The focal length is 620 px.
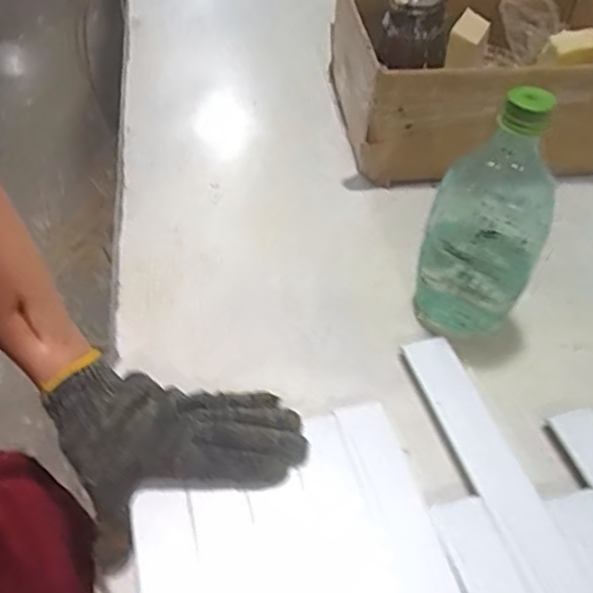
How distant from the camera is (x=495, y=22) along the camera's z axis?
0.792m

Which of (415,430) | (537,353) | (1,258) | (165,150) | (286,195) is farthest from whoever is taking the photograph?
(165,150)

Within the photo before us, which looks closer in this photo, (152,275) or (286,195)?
(152,275)

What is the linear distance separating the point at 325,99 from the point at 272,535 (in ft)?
2.001

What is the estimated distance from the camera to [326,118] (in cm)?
80.0

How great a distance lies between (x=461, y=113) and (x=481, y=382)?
0.881 ft

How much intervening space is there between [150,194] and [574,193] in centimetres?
45.6

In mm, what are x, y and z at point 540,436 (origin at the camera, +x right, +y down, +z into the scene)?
(190, 110, 485)

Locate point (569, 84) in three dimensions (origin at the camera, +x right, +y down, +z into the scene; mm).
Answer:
(267, -207, 633)

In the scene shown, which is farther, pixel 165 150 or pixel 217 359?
pixel 165 150

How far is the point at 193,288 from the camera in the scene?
0.580m

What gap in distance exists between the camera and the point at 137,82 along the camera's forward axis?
0.870 m

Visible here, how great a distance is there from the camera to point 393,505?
42.2cm

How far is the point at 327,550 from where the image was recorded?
403mm

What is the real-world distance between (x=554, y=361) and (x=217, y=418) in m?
0.294

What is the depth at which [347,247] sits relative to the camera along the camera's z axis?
63.3 cm

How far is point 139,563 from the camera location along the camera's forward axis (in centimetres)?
38.9

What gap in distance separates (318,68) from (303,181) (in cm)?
28.7

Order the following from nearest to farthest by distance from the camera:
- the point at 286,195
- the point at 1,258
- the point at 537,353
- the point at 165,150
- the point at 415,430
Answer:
the point at 1,258
the point at 415,430
the point at 537,353
the point at 286,195
the point at 165,150

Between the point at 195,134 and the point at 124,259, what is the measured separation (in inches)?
11.31

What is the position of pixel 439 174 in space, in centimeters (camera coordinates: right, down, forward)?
(14.8, -12.5, 66.1)

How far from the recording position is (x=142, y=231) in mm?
636

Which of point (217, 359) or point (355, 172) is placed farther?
point (355, 172)
